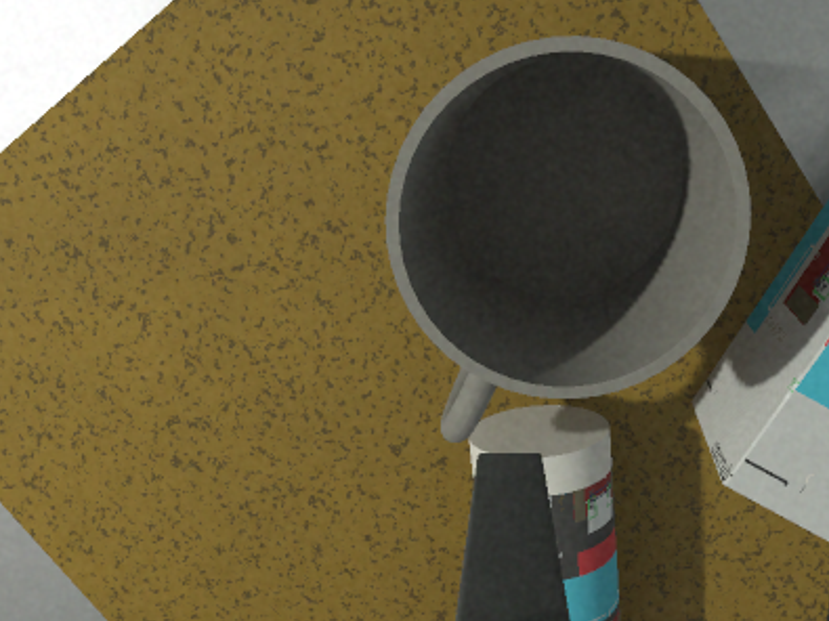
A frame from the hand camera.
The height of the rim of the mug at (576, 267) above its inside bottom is 0.10 meters.
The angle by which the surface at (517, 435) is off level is 90 degrees.
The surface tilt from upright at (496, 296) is 2 degrees.
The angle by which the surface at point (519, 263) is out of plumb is 90 degrees.
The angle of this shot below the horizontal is 73 degrees.
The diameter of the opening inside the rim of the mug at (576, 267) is 0.09 meters.
